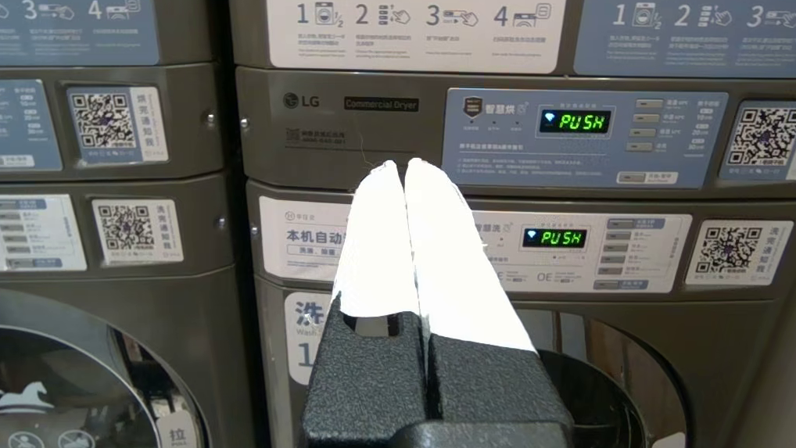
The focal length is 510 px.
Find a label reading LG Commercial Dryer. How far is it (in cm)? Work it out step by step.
Pixel: (399, 19)
Opposite edges: (268, 17), (562, 21)
Span in pixels = sqrt((562 - 268)**2 + (21 - 17)**2) = 294 px
Physical span ~ 28.3 cm
Distance from the camera = focal length * physical span / span in pixels = 510 * 28.3 / 294 = 49.1 cm
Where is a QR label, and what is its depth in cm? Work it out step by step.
Pixel: (138, 222)
Opposite edges: (99, 232), (178, 229)
Span in pixels = sqrt((178 - 99)**2 + (232 - 229)**2) = 79 px
Physical span ~ 9.7 cm
Distance from the camera = focal length * physical span / span in pixels = 510 * 9.7 / 79 = 62.6 cm
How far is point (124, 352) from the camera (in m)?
0.698
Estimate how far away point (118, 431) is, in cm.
76.2
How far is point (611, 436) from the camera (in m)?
0.716
